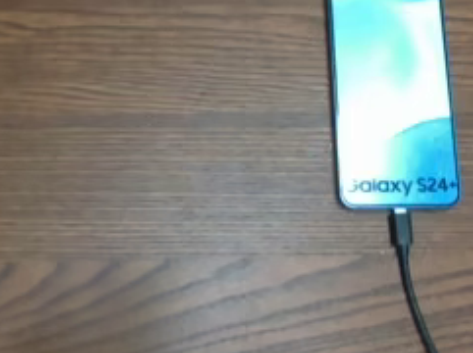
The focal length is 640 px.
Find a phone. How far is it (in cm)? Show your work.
Pixel: (399, 171)
Edges: (333, 93), (449, 85)
Size in the image = √((449 - 333)² + (93 - 85)²) = 116 px
Real size ≈ 7.5 cm
Distance from the camera = focal length · real size / size in the image = 640 · 7.5 / 116 = 41.4 cm
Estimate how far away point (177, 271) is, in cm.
38.3
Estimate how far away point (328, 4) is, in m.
0.415
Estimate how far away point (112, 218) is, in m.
0.388
